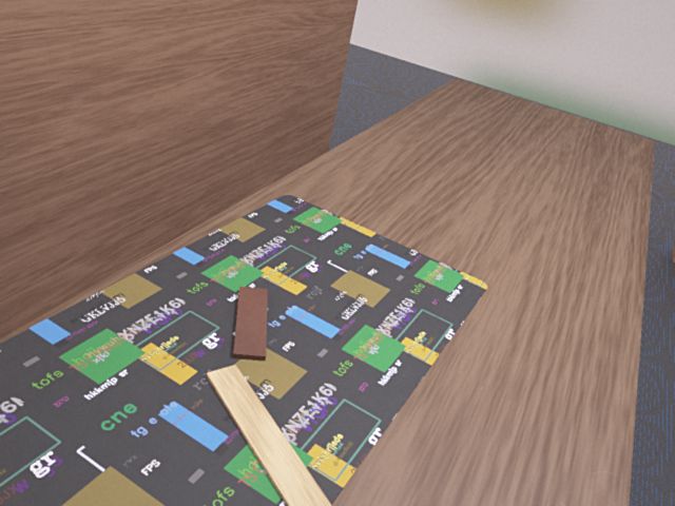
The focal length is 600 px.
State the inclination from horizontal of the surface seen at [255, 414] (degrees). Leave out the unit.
0
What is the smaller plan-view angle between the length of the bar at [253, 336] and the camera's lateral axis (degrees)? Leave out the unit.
85
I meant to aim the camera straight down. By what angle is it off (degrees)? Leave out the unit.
59
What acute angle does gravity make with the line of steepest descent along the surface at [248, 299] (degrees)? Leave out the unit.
90
